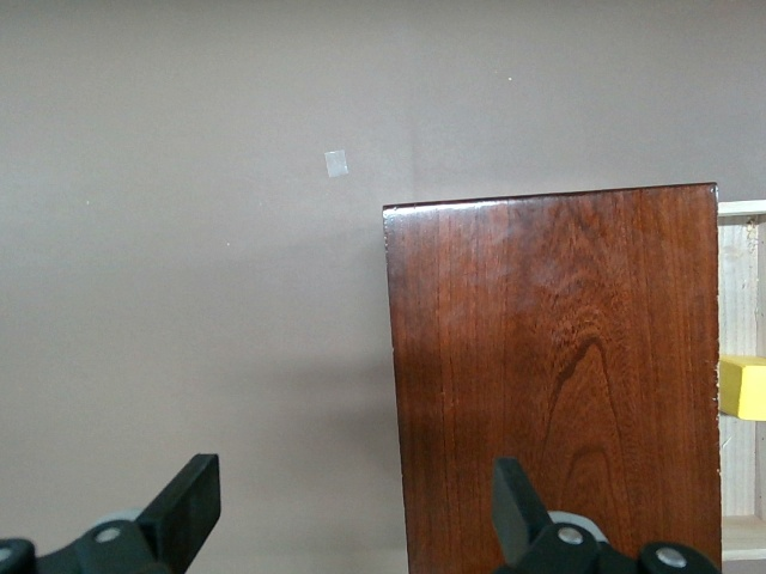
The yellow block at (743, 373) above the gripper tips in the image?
yes
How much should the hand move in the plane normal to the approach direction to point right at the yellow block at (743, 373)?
317 mm to the right and 28 mm down
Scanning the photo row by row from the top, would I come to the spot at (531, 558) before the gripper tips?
no
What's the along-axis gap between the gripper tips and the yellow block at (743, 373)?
230 mm
